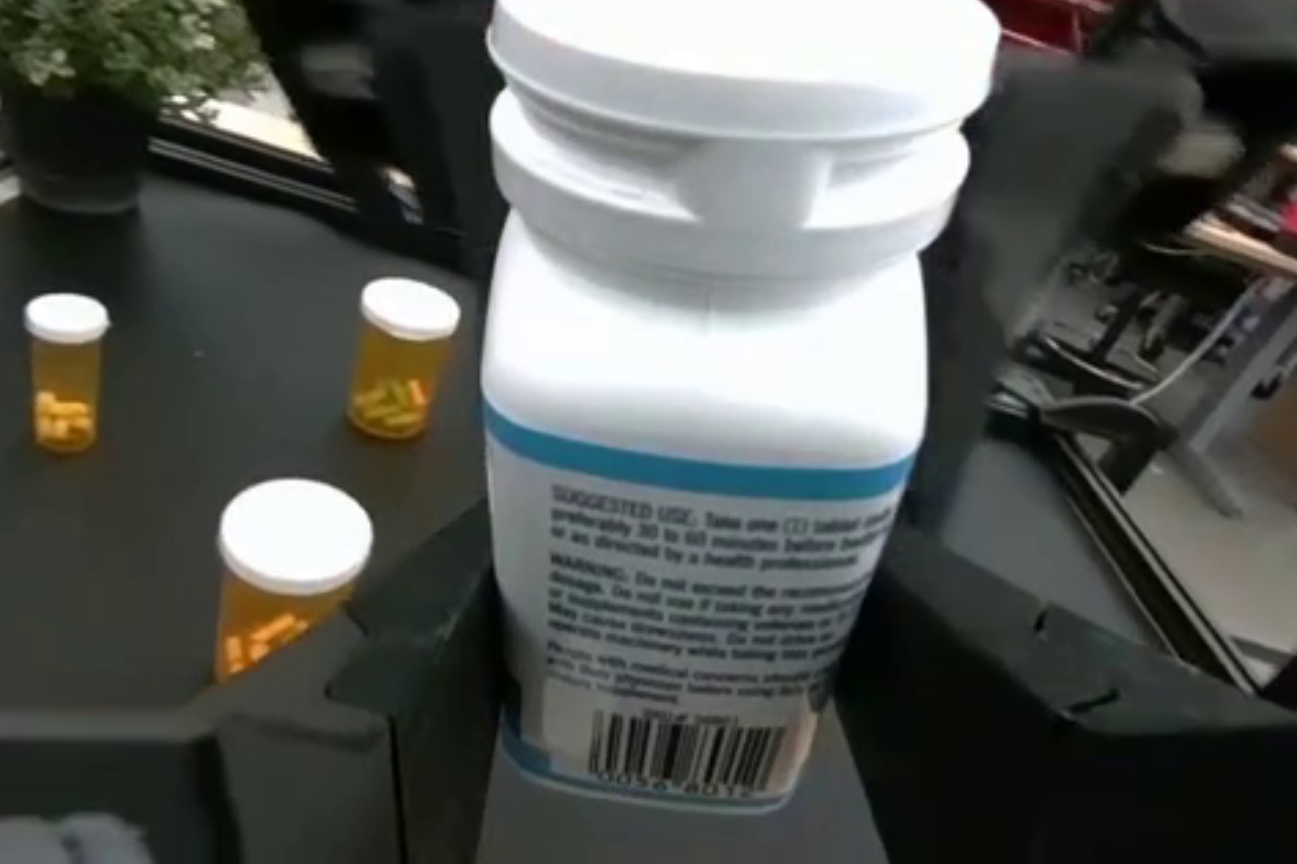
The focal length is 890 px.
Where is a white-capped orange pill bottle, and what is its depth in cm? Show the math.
Location: (294, 530)
Edge pixels: (223, 577), (352, 582)
Span in pixels = sqrt((352 - 223)**2 + (582 - 577)**2) = 129 px
Actual span ~ 3.8 cm
Depth = focal length * actual span / span in pixels = 890 * 3.8 / 129 = 26.2 cm
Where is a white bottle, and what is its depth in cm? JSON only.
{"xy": [749, 80], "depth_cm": 5.6}
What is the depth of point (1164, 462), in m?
2.869
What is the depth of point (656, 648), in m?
0.081
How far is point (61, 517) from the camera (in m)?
0.334
